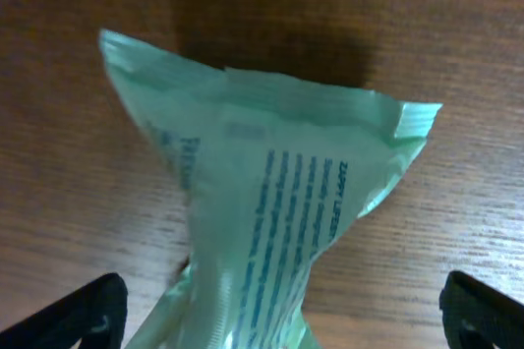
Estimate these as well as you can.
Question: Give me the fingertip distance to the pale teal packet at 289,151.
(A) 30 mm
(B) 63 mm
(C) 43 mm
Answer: C

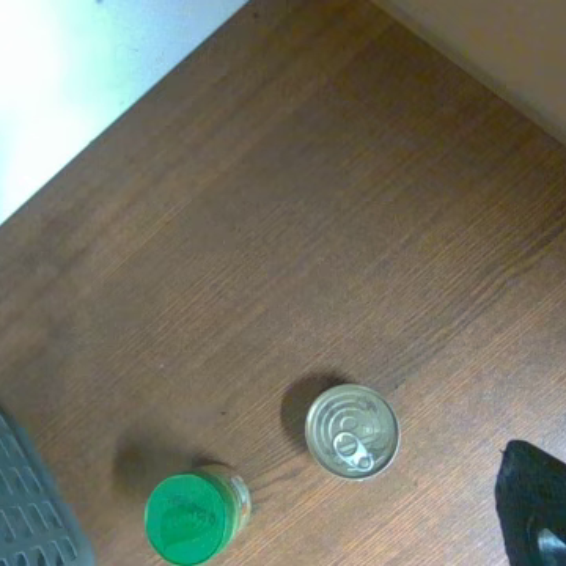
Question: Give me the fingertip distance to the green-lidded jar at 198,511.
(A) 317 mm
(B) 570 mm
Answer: A

